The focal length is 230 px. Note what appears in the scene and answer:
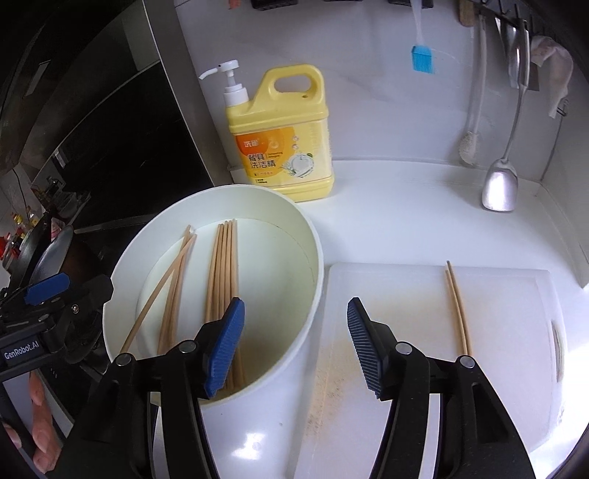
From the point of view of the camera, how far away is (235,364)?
205 mm

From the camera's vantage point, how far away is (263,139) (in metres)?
0.280

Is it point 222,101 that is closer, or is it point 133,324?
point 133,324

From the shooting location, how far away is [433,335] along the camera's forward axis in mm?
199

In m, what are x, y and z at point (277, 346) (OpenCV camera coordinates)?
(-0.019, 0.097, 0.216)

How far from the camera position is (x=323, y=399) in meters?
0.185

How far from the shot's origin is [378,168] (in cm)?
37.5

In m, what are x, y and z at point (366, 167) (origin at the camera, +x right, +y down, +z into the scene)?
(0.127, -0.151, 0.380)

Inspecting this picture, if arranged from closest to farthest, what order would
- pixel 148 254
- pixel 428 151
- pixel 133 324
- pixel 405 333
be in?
1. pixel 405 333
2. pixel 133 324
3. pixel 148 254
4. pixel 428 151

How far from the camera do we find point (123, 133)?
27.1 cm

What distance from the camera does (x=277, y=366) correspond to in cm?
15.1

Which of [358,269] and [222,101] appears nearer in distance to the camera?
[358,269]

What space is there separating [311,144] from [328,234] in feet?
0.431

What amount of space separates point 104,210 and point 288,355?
613 millimetres

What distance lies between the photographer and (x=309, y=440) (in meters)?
0.160

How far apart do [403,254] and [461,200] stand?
0.190 metres

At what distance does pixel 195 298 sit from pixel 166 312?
0.046m
